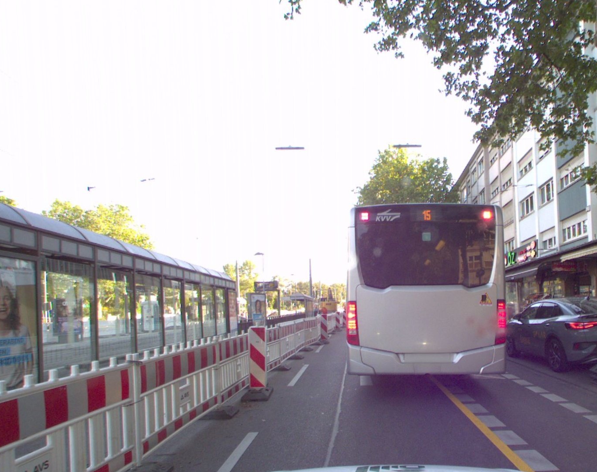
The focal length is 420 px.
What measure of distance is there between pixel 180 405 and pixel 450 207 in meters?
4.66

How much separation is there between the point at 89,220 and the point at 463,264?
222ft

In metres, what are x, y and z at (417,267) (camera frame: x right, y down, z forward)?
(1.85, 0.46, 6.35)

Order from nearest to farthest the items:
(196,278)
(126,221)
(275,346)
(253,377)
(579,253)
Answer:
(253,377)
(275,346)
(196,278)
(579,253)
(126,221)

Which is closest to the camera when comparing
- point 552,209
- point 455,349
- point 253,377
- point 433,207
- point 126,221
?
point 455,349

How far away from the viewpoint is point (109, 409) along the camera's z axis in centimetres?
368

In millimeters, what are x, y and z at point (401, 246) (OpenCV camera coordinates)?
(1617, 142, 6463)

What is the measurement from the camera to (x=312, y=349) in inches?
576

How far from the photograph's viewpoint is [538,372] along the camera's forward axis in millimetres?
8219

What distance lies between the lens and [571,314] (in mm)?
7722

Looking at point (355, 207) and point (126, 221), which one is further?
point (126, 221)

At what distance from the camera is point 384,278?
646 cm

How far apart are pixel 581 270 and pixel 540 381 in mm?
14827

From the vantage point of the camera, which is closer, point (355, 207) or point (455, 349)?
point (455, 349)

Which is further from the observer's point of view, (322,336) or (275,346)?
(322,336)

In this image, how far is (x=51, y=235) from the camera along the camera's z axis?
740cm

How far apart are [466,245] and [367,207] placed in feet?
5.42

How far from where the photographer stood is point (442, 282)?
6.24 meters

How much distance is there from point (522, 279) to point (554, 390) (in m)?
21.8

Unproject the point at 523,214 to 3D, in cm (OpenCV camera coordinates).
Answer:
(1592, -169, 2810)

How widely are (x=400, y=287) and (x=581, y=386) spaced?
3996 millimetres

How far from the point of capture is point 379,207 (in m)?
6.72

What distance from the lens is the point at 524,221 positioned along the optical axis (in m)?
27.2
